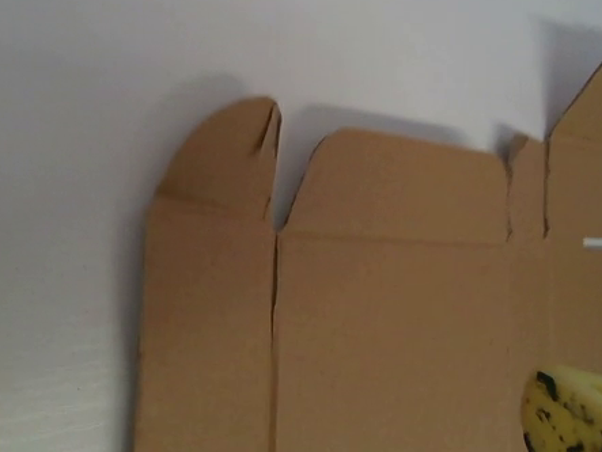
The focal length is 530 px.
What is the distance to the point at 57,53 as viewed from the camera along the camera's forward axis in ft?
0.367

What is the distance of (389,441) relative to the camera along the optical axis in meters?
0.174

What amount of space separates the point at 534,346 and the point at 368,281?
0.310ft

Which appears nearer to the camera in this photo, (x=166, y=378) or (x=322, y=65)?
(x=166, y=378)

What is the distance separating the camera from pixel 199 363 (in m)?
0.134

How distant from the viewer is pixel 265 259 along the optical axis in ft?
0.479

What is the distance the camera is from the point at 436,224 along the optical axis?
0.190 metres

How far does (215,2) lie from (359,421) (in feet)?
0.421

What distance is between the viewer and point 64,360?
0.114 m

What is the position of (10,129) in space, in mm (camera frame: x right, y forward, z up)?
(-62, 106, 20)

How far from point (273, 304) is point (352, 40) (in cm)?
8.5

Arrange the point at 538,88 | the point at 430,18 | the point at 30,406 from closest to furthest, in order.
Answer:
the point at 30,406, the point at 430,18, the point at 538,88

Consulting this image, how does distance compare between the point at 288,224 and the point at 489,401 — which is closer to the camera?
the point at 288,224

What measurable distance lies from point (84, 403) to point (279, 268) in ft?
0.197

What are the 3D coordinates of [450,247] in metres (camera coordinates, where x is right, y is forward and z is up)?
(0.052, 0.194, -0.007)

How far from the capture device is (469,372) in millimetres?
199

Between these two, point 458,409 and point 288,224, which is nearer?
point 288,224

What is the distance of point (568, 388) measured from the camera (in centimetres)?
8.8

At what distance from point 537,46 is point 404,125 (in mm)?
92

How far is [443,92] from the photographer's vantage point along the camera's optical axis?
0.192 meters

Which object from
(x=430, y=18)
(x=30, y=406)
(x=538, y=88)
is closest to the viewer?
(x=30, y=406)

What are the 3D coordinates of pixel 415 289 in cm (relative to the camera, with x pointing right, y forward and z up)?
(3.7, 18.3, -2.1)
